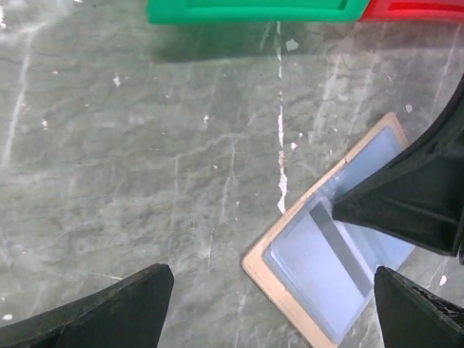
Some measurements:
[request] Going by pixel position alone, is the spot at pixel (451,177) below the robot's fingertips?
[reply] no
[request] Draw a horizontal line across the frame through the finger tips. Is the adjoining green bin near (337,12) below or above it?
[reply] above
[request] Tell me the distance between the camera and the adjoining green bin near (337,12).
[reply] approx. 20.1 centimeters
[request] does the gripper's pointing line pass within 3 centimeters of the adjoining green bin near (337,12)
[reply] no
